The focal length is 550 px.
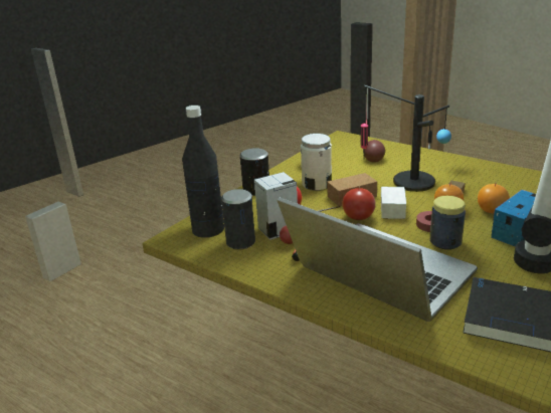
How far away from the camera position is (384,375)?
212.4 centimetres

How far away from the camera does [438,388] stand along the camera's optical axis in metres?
2.046

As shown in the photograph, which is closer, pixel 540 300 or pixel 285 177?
pixel 540 300

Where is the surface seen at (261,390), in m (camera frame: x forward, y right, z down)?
(2.104, -0.050, 0.695)

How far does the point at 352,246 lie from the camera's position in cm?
97.2

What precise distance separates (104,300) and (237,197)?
171.1 cm

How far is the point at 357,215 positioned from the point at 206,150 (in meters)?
0.380

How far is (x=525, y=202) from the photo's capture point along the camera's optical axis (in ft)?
3.930

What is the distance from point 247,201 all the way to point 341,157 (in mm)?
568

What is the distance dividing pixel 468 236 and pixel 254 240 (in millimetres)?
484

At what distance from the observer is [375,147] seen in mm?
1581

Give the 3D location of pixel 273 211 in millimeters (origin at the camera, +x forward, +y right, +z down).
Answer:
(1235, -3, 11)

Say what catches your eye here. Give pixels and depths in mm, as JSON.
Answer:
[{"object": "can", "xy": [253, 168], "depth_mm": 1425}, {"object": "jar", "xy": [316, 162], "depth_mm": 1428}, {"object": "book", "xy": [531, 318], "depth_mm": 932}, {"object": "box", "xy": [268, 203], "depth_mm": 1220}]

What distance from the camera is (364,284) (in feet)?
3.409

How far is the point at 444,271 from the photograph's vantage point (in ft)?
3.576

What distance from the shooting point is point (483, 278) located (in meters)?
1.040
